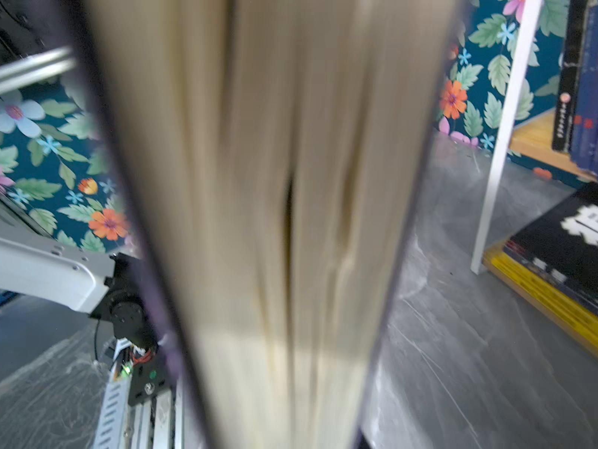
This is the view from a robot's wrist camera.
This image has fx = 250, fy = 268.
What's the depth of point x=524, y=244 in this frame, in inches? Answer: ~12.0 in.
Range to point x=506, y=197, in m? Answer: ~0.478 m.
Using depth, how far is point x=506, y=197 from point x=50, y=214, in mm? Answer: ~965 mm.
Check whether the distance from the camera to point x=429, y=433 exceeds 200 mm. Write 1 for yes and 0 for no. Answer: 1
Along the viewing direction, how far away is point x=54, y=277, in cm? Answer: ~29.4 cm.
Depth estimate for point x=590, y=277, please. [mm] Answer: ~263 mm.
